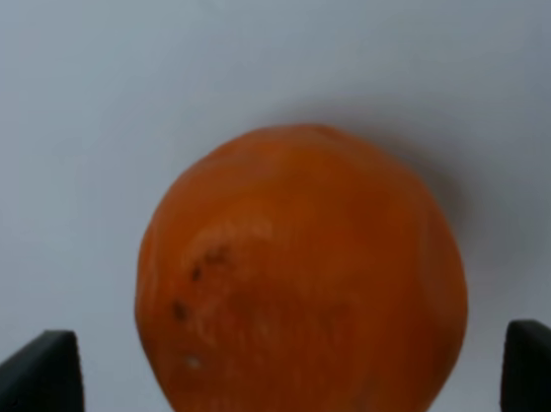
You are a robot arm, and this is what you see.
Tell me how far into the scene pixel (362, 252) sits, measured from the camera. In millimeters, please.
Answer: 109 millimeters
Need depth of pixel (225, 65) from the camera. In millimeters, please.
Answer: 161 millimeters
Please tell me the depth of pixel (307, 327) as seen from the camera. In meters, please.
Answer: 0.10 meters
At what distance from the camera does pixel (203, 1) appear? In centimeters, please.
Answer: 16 centimeters
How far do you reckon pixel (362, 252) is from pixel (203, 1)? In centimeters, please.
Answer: 8 centimeters
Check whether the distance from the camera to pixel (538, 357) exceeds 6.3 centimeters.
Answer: yep
